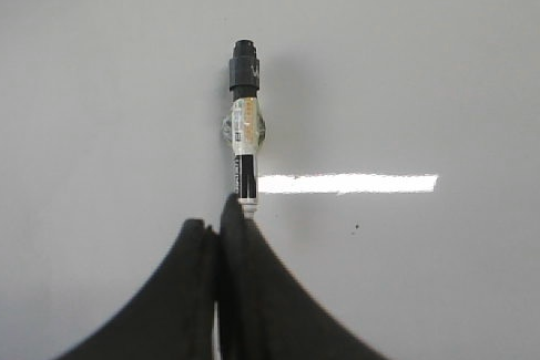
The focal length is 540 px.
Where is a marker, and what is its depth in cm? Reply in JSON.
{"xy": [244, 125], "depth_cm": 35.4}
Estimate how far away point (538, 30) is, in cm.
39.6
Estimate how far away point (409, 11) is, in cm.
39.8
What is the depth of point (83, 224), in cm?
36.8
